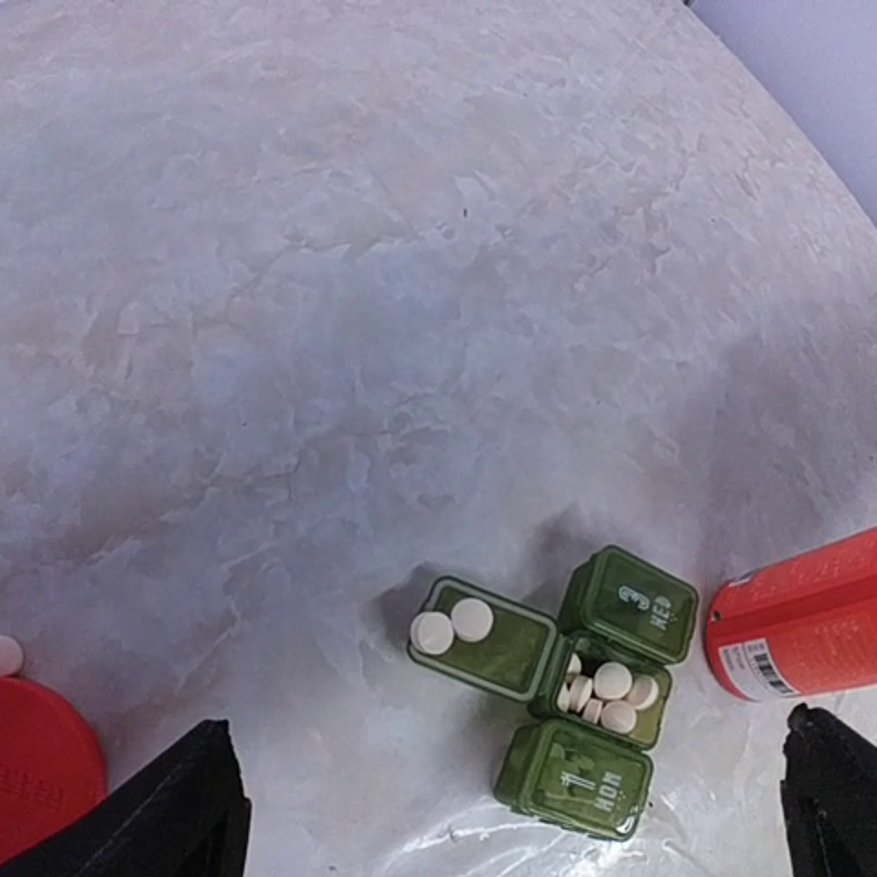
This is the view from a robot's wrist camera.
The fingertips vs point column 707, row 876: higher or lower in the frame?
higher
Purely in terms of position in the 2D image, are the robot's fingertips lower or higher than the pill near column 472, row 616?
lower
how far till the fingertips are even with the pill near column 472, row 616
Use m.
0.079
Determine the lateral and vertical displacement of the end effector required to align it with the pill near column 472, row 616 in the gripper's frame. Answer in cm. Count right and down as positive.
[-1.0, 3.9]
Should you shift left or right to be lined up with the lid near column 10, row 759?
left
